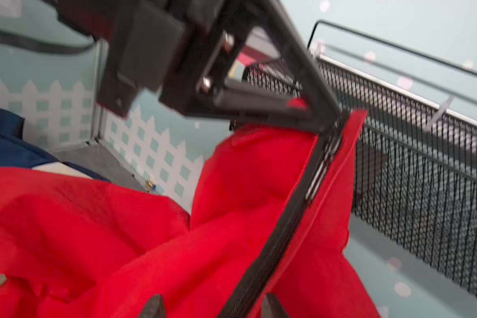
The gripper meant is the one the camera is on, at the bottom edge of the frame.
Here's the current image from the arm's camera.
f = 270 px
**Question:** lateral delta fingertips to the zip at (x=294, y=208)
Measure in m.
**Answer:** 0.039 metres right

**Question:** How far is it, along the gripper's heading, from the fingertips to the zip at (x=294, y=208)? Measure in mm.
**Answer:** 48 millimetres

